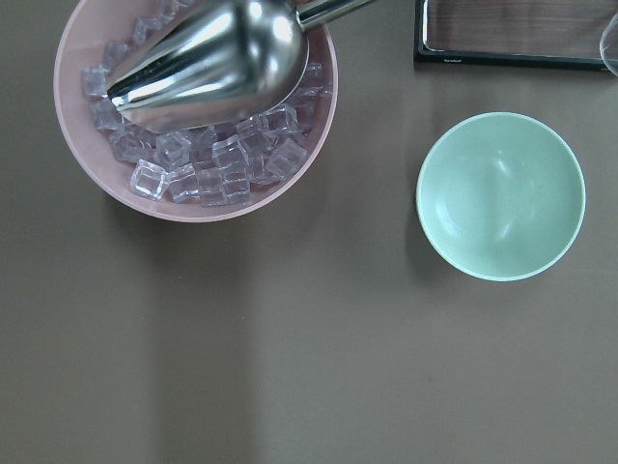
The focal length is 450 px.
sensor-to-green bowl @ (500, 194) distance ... 397 millimetres
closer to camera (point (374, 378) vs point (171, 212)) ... point (171, 212)
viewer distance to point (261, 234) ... 404 millimetres
